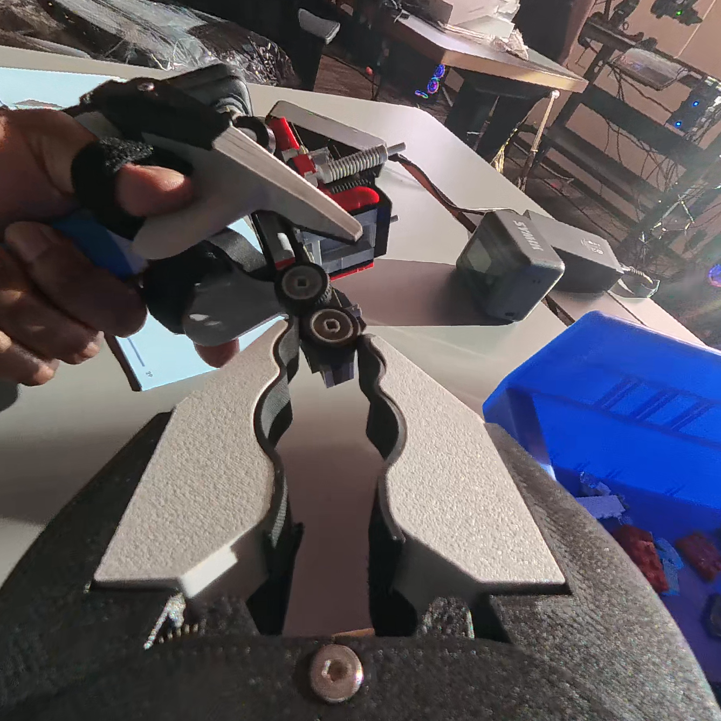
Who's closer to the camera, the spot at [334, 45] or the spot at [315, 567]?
The spot at [315, 567].
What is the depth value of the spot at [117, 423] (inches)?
7.8 inches.
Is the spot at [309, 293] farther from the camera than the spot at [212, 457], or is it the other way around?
The spot at [309, 293].
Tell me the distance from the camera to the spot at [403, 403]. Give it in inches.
4.0 inches.
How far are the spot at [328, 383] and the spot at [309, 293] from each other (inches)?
1.3 inches.
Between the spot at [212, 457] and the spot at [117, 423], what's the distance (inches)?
5.7 inches.
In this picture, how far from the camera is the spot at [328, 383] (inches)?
6.2 inches.
